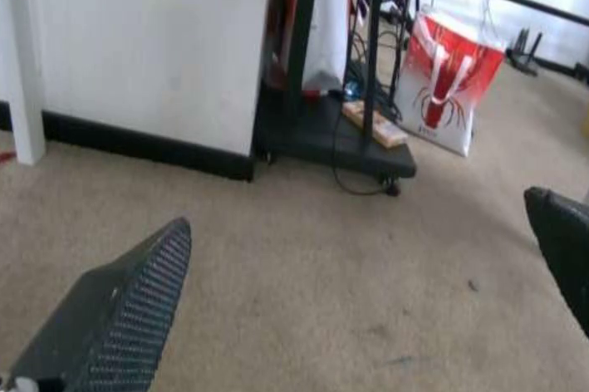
Q: Ignore everything else; how wide is the bag seen at (450,67)?
A: 0.8 ft
Q: What's the z-distance of the bag seen at (450,67) from the camera?
A: 4.1 ft
